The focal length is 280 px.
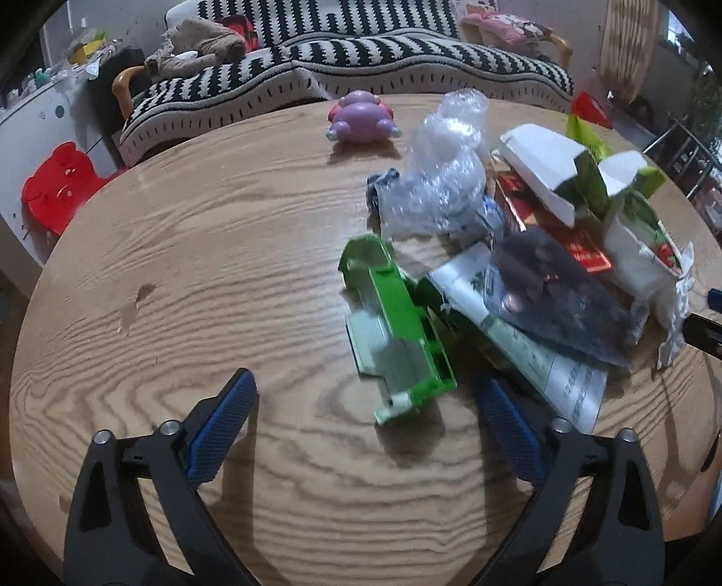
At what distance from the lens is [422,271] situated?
5.99 inches

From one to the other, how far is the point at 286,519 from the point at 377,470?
0.047 meters

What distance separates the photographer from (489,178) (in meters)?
0.202

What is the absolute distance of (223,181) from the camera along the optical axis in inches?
8.61

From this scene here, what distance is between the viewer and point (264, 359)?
12.8 centimetres

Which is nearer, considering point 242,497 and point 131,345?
point 242,497

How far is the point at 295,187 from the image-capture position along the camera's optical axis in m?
0.202

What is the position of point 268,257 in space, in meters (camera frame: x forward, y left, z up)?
(0.163, 0.058, 0.021)

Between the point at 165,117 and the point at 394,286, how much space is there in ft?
2.938

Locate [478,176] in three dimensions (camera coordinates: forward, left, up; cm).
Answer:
(12.4, -5.9, 5.9)

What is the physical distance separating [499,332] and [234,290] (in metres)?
0.140

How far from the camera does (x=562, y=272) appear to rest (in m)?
0.086

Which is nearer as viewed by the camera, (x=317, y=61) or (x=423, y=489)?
(x=423, y=489)

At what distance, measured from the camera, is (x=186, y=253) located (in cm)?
17.2

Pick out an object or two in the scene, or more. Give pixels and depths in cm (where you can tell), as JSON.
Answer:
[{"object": "purple toy", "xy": [361, 117], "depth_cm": 21.0}, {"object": "dark grey wrapper", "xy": [555, 293]}, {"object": "white leaflet", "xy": [541, 360], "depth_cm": 9.2}, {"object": "clear plastic bag", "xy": [437, 180]}, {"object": "red stool", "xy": [59, 189]}, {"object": "round wooden table", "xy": [180, 270], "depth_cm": 16.3}]

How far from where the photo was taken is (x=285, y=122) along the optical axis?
28.4 centimetres

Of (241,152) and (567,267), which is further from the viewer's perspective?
(241,152)

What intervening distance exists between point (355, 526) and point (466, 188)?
6.40 inches
